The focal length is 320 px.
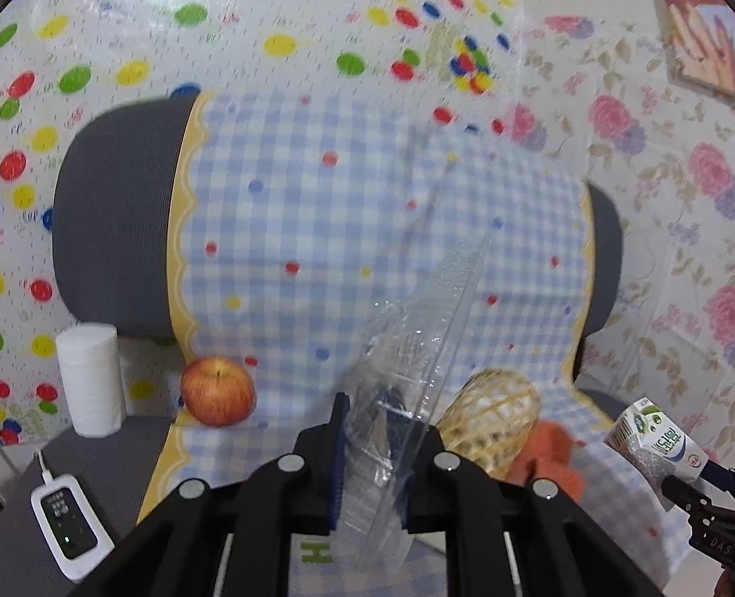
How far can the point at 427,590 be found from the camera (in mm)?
145

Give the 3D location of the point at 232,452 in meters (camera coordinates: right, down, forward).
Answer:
(-0.132, 0.147, 0.266)

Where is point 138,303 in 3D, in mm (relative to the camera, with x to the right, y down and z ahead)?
(-239, 0, 273)

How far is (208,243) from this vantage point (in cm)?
28.2

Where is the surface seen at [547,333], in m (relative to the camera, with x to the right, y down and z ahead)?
(0.276, 0.049, 0.433)

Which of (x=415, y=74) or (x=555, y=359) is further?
(x=415, y=74)

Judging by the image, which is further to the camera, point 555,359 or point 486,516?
point 555,359

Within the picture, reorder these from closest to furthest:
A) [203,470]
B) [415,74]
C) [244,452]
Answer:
[203,470] → [244,452] → [415,74]

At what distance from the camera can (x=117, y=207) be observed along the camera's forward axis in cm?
24.8

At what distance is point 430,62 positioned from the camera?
49.5 centimetres

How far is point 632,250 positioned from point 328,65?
0.66 meters

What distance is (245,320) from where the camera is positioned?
31.2cm

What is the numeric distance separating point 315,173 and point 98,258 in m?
0.25

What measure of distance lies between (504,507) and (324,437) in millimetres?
54

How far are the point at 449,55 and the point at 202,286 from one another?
63.1 cm

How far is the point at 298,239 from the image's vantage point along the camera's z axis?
30.0 cm

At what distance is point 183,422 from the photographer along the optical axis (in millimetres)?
287

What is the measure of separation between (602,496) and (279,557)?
37.1 cm

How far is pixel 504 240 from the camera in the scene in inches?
14.89

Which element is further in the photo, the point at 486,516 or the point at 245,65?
the point at 245,65

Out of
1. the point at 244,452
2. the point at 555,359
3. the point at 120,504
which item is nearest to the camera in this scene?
the point at 120,504

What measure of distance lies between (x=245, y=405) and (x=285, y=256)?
0.16 metres

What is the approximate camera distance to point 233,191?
11.14 inches
